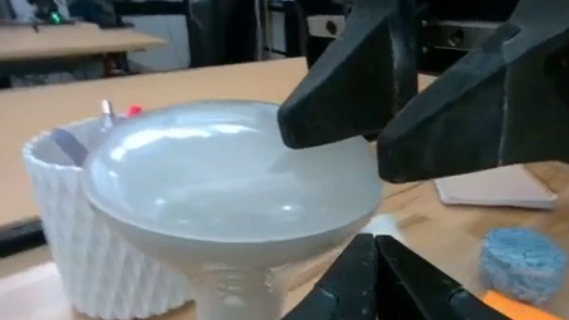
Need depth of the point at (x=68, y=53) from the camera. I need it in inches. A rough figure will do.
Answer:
86
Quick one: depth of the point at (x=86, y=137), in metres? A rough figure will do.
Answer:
0.32
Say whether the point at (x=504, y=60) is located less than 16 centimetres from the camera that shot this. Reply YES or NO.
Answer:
YES.
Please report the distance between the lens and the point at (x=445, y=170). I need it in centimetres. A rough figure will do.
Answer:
9
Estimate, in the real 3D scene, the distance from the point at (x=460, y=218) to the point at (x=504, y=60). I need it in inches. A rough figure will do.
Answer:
14
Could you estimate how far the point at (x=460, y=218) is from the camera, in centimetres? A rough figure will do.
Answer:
41
